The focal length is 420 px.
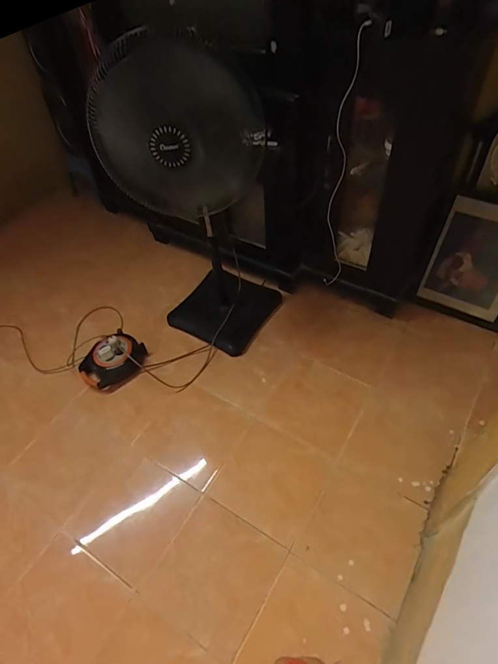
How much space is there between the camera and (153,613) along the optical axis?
1087 millimetres

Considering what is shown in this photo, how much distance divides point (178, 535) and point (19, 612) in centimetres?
44.6

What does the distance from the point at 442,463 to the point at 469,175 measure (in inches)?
37.74

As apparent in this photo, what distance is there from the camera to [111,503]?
127.6 centimetres

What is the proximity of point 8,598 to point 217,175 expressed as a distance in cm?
125.5

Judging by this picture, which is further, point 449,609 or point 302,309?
point 302,309

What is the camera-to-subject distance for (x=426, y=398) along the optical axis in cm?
139.6

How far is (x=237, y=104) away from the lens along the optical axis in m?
0.935

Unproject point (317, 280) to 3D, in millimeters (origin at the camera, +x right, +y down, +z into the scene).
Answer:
(276, -210, 1697)

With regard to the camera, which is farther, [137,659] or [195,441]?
[195,441]

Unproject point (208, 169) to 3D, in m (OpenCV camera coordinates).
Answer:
(-0.101, -0.401, 1.036)

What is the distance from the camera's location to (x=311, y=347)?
1561mm

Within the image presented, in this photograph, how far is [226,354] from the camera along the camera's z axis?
61.44 inches

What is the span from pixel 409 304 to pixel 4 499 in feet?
5.087

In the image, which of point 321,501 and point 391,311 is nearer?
point 321,501

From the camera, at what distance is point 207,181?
1.074 metres

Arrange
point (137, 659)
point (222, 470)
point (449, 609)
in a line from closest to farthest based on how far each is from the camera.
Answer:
point (449, 609) < point (137, 659) < point (222, 470)

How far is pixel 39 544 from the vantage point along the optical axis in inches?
46.86

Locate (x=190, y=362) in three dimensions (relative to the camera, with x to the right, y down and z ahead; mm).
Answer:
(-216, 112, 1551)

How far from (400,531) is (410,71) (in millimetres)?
1273

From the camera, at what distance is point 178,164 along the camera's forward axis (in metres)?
0.986

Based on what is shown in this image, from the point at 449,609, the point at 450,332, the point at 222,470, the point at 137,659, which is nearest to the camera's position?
the point at 449,609

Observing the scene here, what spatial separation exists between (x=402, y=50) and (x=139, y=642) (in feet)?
5.450
